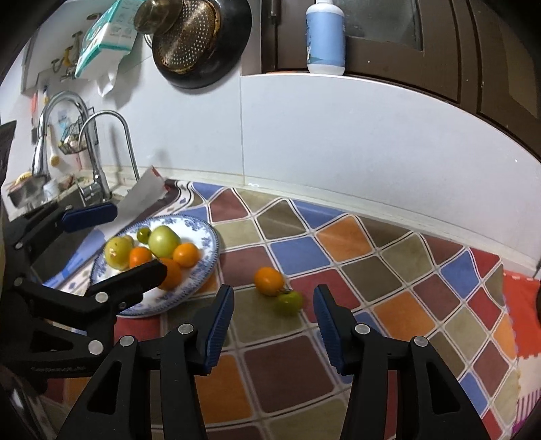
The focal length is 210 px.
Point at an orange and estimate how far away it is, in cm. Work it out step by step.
Pixel: (267, 278)
Opposite edges: (254, 281), (284, 281)
Size in pixels = 284 − 254 = 30 px
Actual size ≈ 3.4 cm
Distance from the camera = focal length × actual size ÷ size in pixels = 210 × 3.4 ÷ 30 = 23.8 cm
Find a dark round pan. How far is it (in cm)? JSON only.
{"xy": [222, 60], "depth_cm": 24.3}
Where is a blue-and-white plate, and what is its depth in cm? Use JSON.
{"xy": [196, 231], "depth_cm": 32.7}
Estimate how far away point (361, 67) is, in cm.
24.4
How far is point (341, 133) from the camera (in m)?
0.27
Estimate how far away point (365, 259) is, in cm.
28.7
